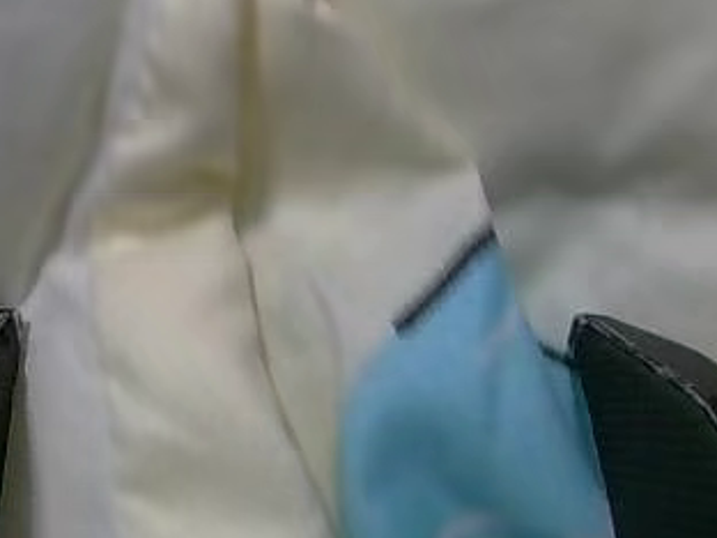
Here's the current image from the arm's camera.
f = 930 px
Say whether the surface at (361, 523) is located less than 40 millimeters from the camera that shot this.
no
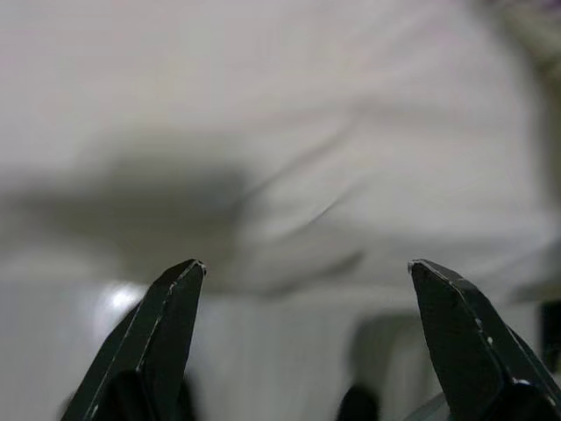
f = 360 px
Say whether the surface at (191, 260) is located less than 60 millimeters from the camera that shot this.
no
